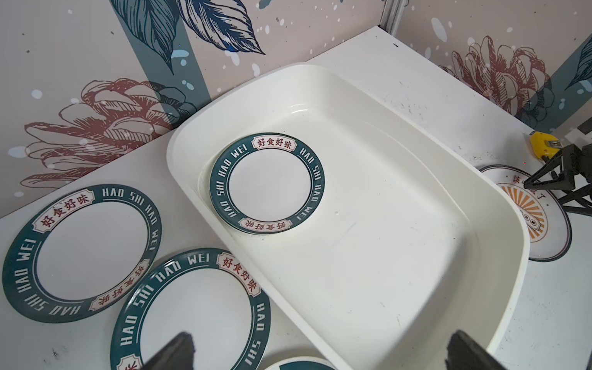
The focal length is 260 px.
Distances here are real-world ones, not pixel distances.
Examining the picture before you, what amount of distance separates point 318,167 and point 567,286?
0.44 m

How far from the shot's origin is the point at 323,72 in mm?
479

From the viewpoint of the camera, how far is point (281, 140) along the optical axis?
469 mm

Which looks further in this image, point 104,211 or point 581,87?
point 581,87

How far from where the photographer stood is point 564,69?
508mm

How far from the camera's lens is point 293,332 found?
33.4cm

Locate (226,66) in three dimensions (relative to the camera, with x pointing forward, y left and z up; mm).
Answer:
(526, 131, 213)

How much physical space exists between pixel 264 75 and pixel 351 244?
299mm

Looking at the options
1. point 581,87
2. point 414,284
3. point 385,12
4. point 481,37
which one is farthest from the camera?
point 385,12

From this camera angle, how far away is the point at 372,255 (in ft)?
1.27

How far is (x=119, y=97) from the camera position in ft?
1.43

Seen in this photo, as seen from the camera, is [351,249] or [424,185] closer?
[351,249]

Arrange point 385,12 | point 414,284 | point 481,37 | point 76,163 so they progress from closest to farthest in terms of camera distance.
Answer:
point 414,284, point 76,163, point 481,37, point 385,12

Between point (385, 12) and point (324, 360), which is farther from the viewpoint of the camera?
point (385, 12)

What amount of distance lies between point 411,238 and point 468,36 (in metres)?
0.54

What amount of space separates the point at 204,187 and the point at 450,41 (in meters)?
0.70

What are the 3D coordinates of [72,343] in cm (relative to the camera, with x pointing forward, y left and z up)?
(32.8, 26.2, -17.6)

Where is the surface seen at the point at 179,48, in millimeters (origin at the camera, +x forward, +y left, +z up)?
(452, 186, 207)

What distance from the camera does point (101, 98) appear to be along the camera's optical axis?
0.42 meters

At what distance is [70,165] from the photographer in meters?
0.45

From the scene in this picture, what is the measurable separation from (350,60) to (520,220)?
1.605ft

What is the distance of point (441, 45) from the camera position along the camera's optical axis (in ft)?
2.25

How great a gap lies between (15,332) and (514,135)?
87.9 cm
